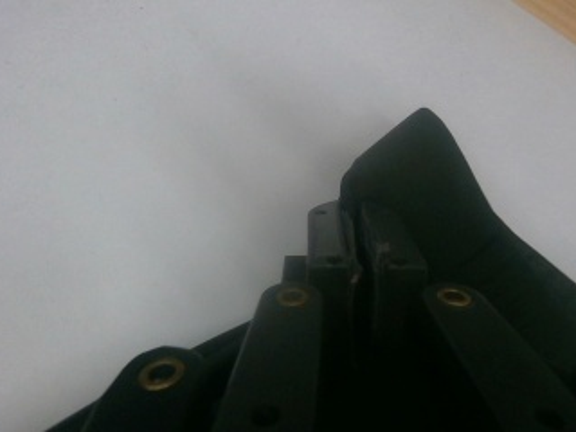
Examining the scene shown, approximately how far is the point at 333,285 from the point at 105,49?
0.126 metres

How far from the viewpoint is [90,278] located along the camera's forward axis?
4.39 inches

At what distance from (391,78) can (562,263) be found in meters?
0.087

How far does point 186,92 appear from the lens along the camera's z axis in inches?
5.48

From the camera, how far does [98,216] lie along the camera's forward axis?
119 mm

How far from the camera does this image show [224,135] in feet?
0.435

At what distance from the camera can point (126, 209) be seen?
0.395ft

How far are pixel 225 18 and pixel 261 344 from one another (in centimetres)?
13.7

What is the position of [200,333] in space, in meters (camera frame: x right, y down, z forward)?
(-0.023, 0.031, 0.106)

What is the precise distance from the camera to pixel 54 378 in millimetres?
101

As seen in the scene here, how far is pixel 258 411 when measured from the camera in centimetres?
4.9

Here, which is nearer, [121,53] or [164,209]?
[164,209]

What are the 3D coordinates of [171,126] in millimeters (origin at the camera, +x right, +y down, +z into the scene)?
(-38, -30, 133)

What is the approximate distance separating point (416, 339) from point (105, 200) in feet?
0.319

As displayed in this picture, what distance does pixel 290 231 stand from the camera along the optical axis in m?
0.119

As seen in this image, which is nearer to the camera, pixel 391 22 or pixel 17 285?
pixel 17 285

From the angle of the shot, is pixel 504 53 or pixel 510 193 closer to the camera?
pixel 510 193

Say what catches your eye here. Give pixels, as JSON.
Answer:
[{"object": "shorts", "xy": [434, 170]}]
